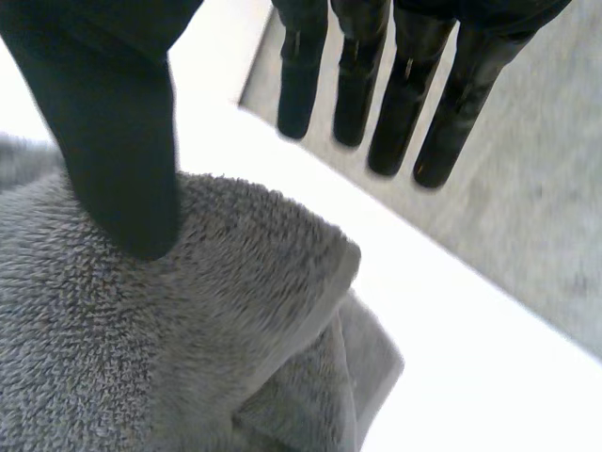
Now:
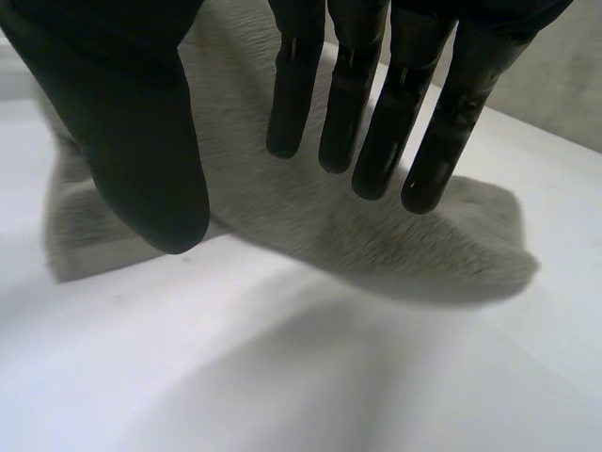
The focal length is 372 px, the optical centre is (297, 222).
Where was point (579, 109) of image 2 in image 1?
[475, 234]
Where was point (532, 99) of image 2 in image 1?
[433, 213]
